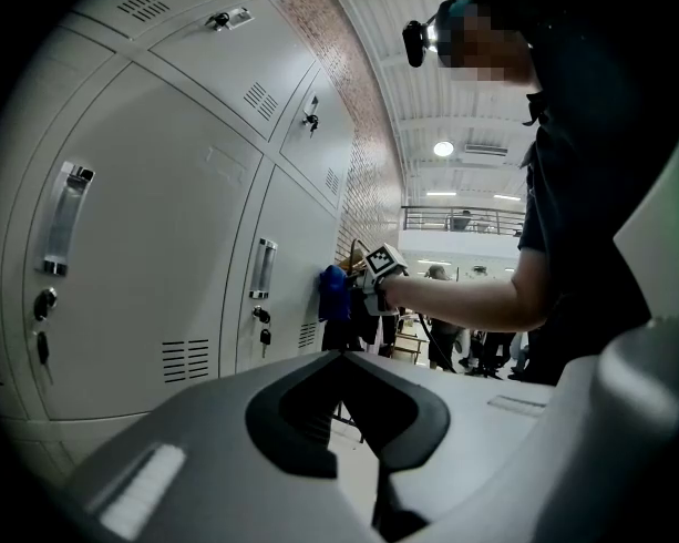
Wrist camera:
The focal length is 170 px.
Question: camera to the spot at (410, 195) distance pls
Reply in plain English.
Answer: The camera is separated from the spot at (410, 195) by 487.3 centimeters.

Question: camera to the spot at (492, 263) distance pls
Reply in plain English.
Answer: The camera is separated from the spot at (492, 263) by 361.2 centimeters.

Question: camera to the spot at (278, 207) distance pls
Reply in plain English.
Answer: The camera is separated from the spot at (278, 207) by 30.1 centimeters.

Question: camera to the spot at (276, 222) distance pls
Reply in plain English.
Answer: The camera is separated from the spot at (276, 222) by 30.1 centimeters.

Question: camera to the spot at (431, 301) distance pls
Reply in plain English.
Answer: The camera is separated from the spot at (431, 301) by 31.6 centimeters.

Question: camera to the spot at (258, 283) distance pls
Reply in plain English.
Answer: The camera is separated from the spot at (258, 283) by 27.7 centimeters.

